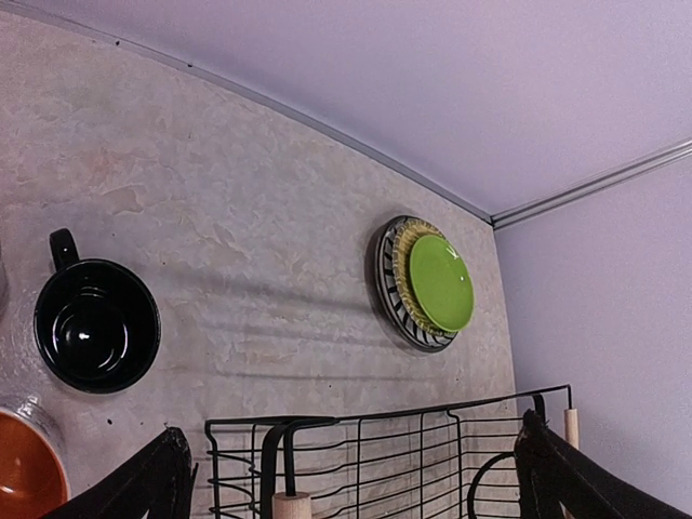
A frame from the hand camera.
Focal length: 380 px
1. Tell me which of the spot at (331, 452) and the spot at (443, 196) is more distant from the lens.
the spot at (443, 196)
2. Tell me which of the spot at (607, 48) and the spot at (100, 107) is more distant from the lens.
the spot at (607, 48)
3. Tell me which of the spot at (584, 74) and the spot at (509, 189) is more distant from the lens.
the spot at (509, 189)
4. What's the z-distance of the spot at (263, 258) from the camera?
41.2 cm
5. Distance, the spot at (331, 452) to the spot at (607, 48)?
64.7 cm
